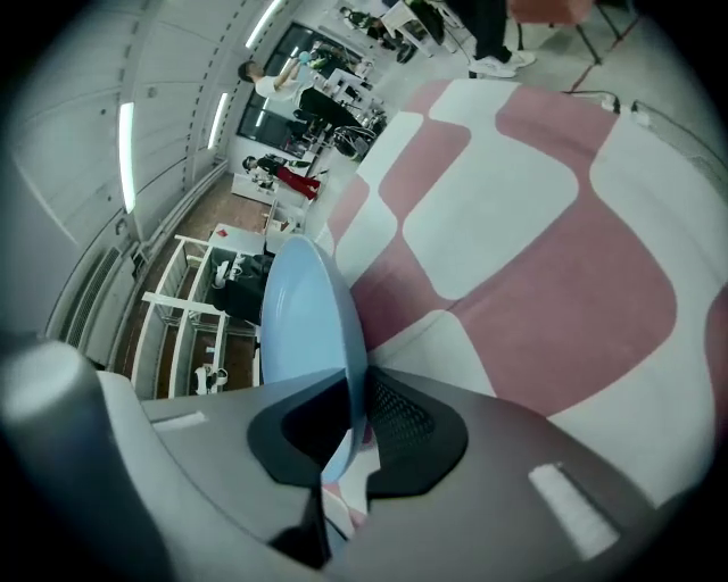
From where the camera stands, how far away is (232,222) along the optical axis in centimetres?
304.5

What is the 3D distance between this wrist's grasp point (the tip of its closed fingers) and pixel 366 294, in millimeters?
58

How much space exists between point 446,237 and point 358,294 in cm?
8.7

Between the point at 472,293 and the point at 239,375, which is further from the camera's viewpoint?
the point at 239,375

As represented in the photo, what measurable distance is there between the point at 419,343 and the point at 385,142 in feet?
0.662

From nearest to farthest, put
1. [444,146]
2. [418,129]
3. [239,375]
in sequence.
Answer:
1. [444,146]
2. [418,129]
3. [239,375]

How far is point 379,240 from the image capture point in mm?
140

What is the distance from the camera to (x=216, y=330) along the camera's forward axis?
1.876m

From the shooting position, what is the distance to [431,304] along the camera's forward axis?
3.62 inches

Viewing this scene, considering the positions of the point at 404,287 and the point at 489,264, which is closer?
the point at 489,264

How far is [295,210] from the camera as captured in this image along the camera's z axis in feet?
11.763

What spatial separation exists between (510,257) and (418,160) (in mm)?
104

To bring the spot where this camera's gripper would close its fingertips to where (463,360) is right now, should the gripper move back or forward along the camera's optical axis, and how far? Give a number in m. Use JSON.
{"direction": "back", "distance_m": 0.035}

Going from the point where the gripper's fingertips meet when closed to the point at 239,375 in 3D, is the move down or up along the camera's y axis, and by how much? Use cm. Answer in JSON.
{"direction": "down", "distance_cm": 111.6}

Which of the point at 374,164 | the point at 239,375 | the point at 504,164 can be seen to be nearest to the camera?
the point at 504,164

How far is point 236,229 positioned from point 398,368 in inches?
125.97

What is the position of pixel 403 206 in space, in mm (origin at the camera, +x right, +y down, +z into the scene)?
(30, -60, 123)

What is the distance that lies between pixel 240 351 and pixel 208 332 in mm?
518

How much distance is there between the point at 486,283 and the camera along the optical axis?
69 millimetres

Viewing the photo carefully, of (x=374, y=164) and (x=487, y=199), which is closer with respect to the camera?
(x=487, y=199)

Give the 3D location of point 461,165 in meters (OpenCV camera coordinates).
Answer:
(0.060, -0.074, 0.085)

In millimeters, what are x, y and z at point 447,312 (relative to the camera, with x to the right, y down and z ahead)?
(43, 14, 84)

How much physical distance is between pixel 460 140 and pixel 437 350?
133mm

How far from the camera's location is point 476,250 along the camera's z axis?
0.075 meters

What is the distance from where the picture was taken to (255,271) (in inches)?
68.89

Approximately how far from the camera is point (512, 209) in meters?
0.061

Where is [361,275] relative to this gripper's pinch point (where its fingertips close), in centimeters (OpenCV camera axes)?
(0.4, -6.1, 4.7)
